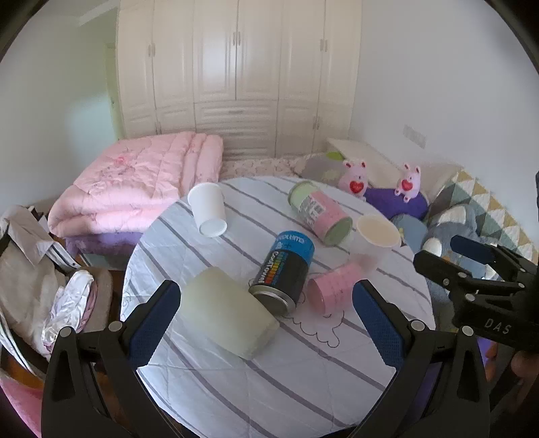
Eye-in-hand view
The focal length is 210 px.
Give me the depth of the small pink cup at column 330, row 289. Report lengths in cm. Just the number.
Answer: 23.8
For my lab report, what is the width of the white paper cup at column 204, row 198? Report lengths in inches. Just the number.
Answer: 2.3
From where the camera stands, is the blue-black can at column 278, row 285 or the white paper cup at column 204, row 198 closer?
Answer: blue-black can
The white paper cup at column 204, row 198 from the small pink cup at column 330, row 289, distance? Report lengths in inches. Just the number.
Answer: 10.2
